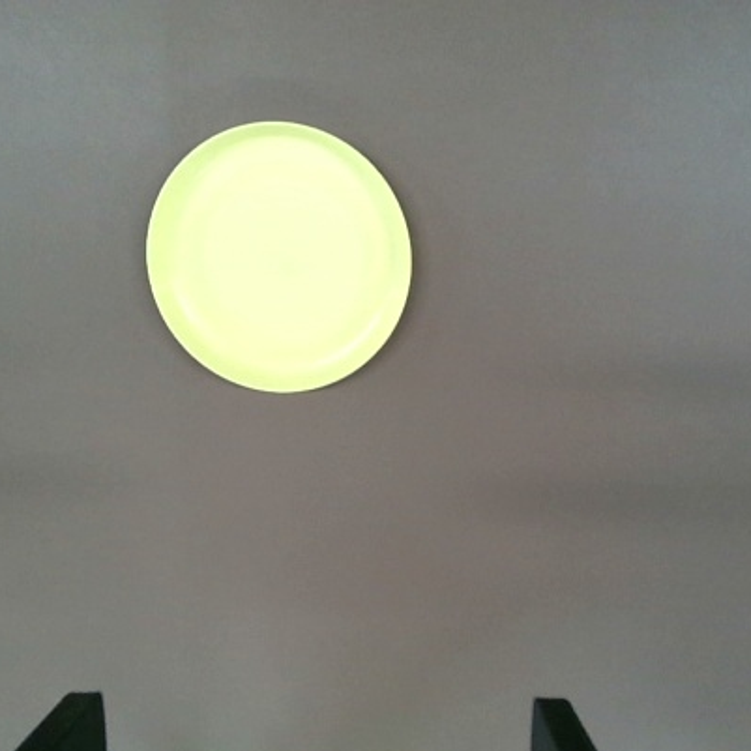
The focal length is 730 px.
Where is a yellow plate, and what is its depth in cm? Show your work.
Location: (279, 242)
Opposite edges: (218, 134), (340, 379)
Span in pixels = √((340 - 218)² + (379 - 134)²) = 274 px
True span ≈ 18.6 cm
Distance from the camera = focal length × true span / span in pixels = 730 × 18.6 / 274 = 49.6 cm
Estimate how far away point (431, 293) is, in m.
0.531
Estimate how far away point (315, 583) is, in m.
0.614
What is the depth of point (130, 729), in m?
0.667
